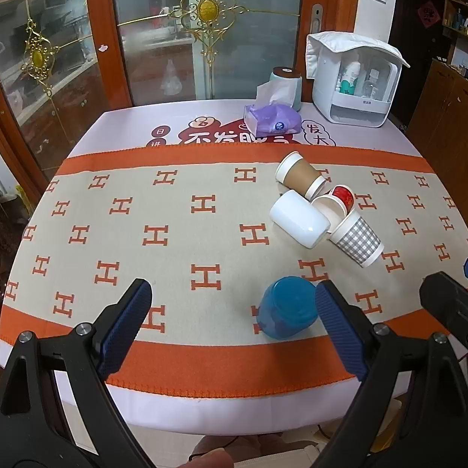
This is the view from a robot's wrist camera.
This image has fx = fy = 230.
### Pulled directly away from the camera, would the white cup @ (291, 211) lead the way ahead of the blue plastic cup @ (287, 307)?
Yes.

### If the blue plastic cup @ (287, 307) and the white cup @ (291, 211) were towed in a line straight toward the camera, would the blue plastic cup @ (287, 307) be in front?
Yes.

